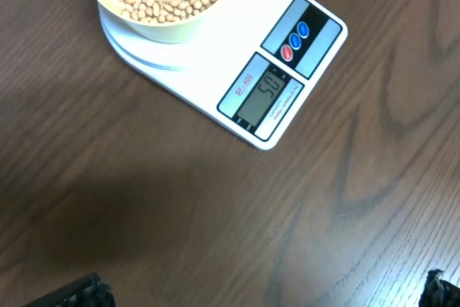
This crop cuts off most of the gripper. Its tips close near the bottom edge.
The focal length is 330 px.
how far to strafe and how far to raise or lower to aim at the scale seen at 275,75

The offset is 0.3 inches to the right and 1.1 inches up.

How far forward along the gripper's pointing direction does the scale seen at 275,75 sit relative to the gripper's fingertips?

9.7 inches.

